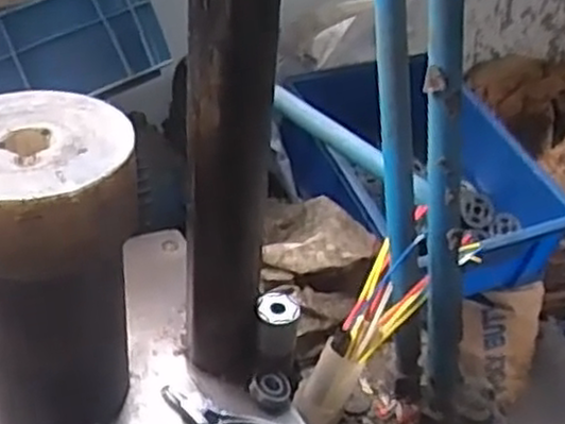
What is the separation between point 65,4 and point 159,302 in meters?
0.33

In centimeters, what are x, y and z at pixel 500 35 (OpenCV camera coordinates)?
(42.2, -34.5, 156.6)

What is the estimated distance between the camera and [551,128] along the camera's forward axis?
1.68 m

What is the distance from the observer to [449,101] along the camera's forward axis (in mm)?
615

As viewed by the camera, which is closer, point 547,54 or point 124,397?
point 124,397

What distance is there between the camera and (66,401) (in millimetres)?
621

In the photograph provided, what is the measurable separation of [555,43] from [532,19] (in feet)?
0.44

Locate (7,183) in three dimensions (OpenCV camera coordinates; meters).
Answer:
(-0.177, -0.018, 0.489)

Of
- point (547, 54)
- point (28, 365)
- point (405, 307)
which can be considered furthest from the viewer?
point (547, 54)

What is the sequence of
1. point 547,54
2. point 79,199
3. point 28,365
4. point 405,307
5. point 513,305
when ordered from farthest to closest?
1. point 547,54
2. point 513,305
3. point 405,307
4. point 28,365
5. point 79,199

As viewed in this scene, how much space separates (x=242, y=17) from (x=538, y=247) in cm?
77.8

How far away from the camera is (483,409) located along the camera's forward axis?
809 mm

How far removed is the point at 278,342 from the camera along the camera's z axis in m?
0.69

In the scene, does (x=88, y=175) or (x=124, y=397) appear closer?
(x=88, y=175)

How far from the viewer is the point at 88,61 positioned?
0.81 m

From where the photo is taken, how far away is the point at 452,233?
66.4cm

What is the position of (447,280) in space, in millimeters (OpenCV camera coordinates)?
(139, 58, 690)

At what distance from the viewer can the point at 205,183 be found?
601mm

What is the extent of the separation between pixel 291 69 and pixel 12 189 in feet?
2.94

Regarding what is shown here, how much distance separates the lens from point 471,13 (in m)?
1.55

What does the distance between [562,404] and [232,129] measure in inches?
42.47

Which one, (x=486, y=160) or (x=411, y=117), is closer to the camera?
(x=411, y=117)

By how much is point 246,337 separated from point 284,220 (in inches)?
16.65
